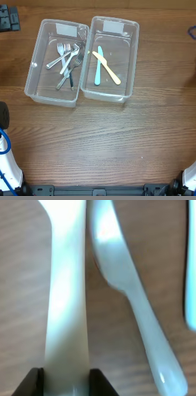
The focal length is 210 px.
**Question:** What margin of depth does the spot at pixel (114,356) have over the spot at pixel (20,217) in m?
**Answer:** 0.026 metres

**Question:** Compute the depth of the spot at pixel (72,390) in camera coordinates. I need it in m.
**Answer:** 0.095 metres

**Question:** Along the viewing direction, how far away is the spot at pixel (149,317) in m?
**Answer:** 0.161 metres

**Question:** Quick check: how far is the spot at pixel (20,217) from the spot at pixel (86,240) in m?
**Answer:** 0.050 metres

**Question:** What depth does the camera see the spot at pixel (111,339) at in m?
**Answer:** 0.164 metres

